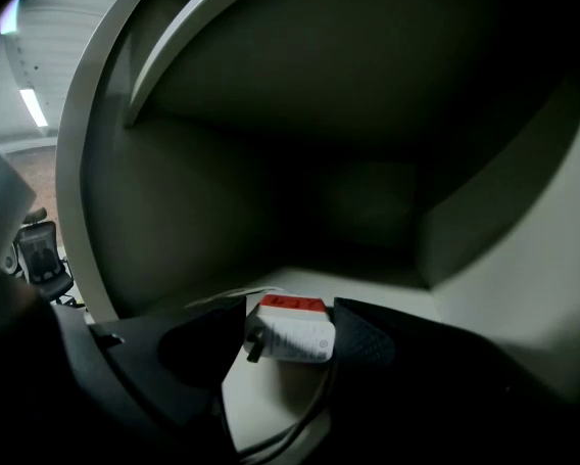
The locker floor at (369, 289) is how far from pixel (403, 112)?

Roughly 21.3 cm.

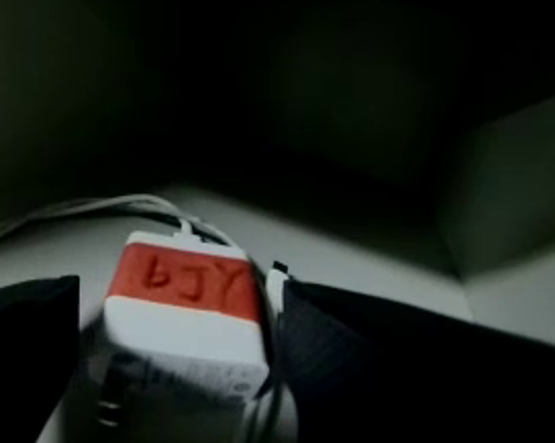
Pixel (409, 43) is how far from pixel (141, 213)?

Roughly 31.1 cm.

